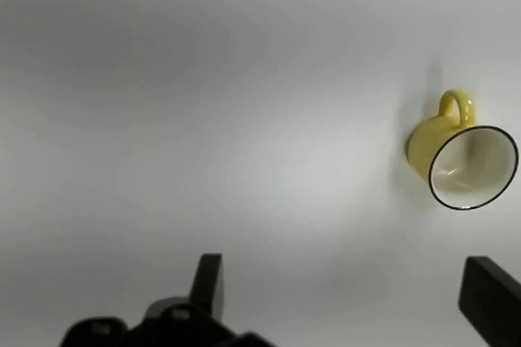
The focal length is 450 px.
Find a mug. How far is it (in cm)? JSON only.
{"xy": [462, 152], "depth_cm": 55.7}
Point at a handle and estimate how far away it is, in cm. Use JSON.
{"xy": [455, 95], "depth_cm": 47.6}
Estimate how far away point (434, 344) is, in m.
0.708
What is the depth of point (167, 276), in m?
0.619
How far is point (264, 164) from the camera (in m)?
0.554
